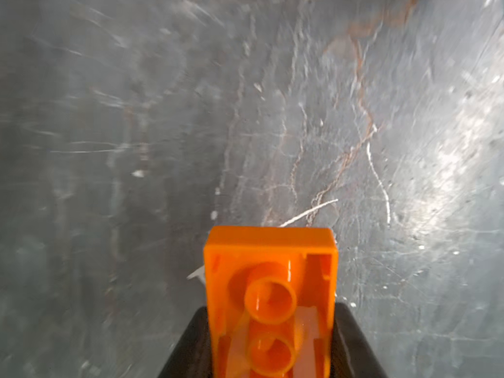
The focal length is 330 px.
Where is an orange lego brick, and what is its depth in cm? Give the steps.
Location: (270, 268)
Edge pixels: (211, 337), (331, 337)
Size in pixels = 331 - 211 = 120 px
Actual size: about 2.9 cm
Distance = focal length * actual size / size in pixels = 330 * 2.9 / 120 = 8.0 cm
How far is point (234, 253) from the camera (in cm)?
7.7
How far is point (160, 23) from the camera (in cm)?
12.3
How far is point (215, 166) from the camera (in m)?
0.131
